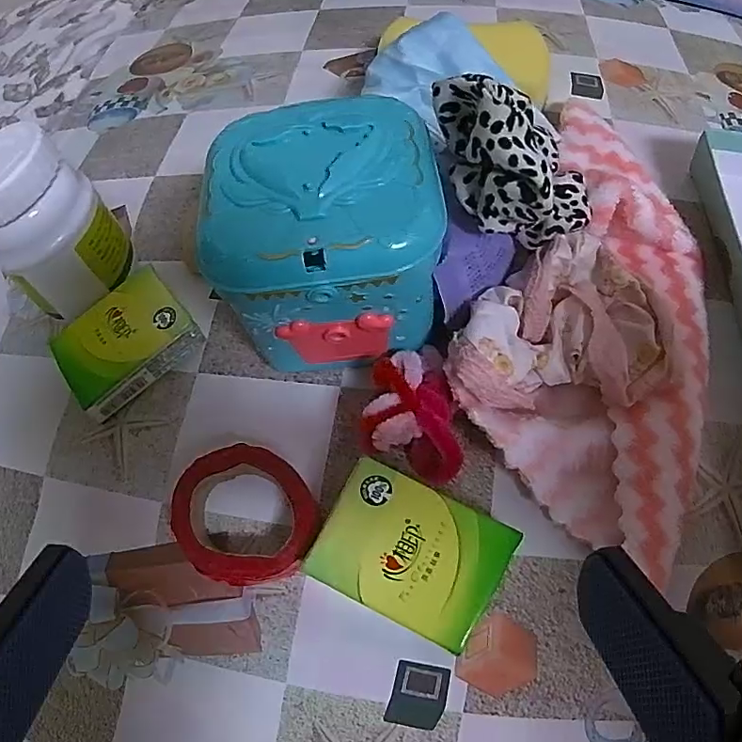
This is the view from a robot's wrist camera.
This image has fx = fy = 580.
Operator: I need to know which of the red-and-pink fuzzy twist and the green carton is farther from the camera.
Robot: The green carton is further.
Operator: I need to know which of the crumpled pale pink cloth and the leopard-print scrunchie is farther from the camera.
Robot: The crumpled pale pink cloth is further.
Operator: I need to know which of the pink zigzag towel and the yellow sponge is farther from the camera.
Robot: The yellow sponge is further.
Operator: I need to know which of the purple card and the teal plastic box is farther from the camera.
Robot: The purple card is further.
